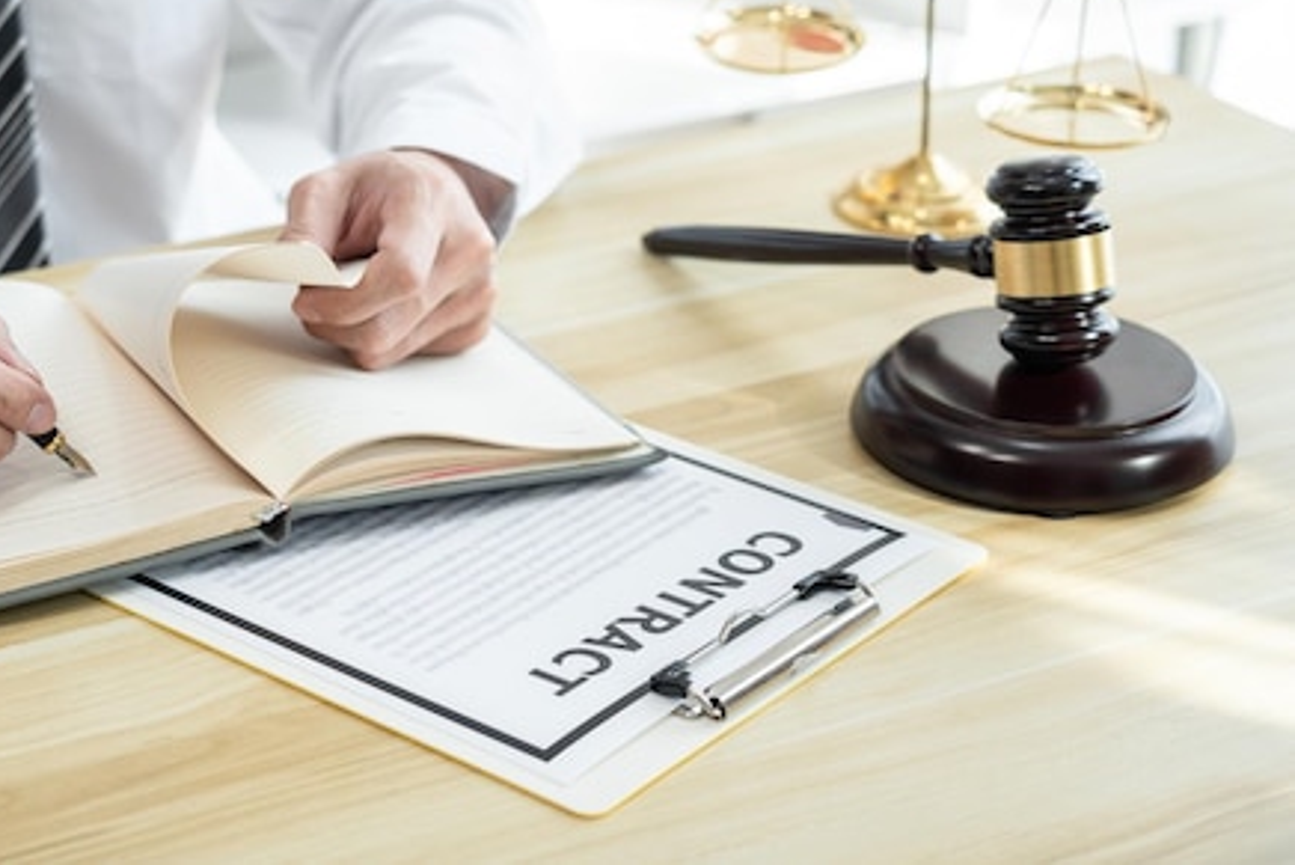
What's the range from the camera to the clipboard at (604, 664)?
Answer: approx. 38.3 inches
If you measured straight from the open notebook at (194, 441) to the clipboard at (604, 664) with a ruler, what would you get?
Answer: approx. 6.5 inches
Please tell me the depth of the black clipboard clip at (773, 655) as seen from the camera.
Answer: approx. 38.2 inches
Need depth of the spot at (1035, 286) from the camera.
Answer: approx. 42.3 inches
